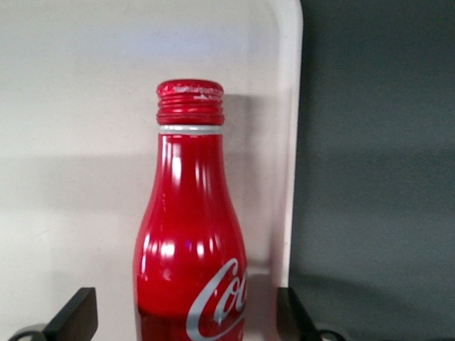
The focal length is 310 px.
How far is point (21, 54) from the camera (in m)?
0.174
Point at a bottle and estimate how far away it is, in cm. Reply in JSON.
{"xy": [189, 258], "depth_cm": 12.4}
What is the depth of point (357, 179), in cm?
15.2
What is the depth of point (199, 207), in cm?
12.7
